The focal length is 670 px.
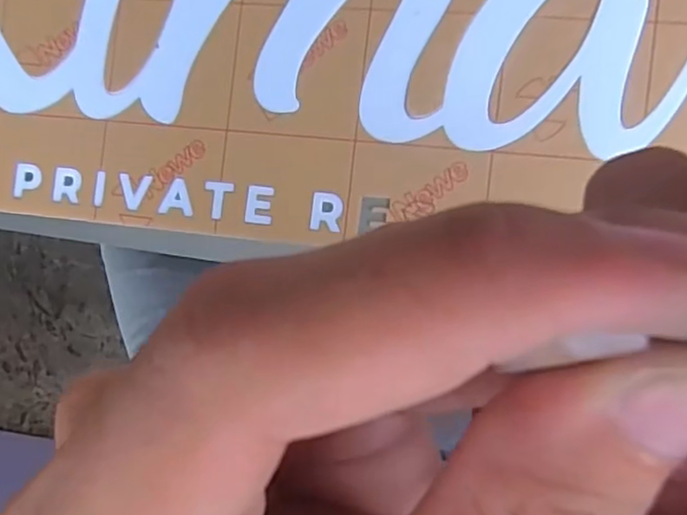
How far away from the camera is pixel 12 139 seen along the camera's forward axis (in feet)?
1.72

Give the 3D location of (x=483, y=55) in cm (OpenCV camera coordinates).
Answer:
(9.8, -14.6, 50.7)

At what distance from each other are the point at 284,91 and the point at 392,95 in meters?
0.08

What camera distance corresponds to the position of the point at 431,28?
1.673ft

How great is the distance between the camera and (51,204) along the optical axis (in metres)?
0.52

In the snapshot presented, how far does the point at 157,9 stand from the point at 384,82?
19.0cm

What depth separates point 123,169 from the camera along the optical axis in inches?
20.30

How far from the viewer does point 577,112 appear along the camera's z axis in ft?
1.66

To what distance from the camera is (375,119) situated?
1.676 feet

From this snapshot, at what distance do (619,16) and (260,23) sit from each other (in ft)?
0.84

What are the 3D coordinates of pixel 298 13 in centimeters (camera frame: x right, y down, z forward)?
(-3.7, -18.6, 51.5)

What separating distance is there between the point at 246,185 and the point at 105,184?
116 mm

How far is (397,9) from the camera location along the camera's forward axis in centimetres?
51.2

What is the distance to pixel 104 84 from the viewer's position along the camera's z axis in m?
0.52

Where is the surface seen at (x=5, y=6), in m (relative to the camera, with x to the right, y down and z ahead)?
(-0.281, -0.208, 0.526)

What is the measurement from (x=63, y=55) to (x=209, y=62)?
0.12 metres

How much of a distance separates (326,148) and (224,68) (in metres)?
0.10

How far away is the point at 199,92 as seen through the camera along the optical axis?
51.7 centimetres
